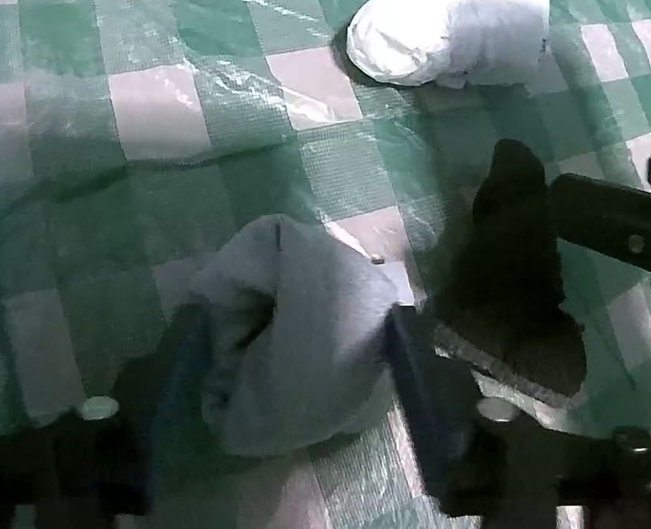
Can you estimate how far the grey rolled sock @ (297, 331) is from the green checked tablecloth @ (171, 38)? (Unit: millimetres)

About 113 mm

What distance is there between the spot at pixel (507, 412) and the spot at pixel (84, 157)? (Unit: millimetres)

About 133 mm

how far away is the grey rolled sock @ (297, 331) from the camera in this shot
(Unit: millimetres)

About 113 mm

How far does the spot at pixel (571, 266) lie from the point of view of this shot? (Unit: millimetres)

About 193 mm

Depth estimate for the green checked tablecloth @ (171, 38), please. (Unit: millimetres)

About 151 mm

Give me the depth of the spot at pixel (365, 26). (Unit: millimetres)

About 148 mm

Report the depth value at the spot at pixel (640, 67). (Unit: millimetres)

About 227 mm

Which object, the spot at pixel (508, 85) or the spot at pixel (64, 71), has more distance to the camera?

The spot at pixel (508, 85)

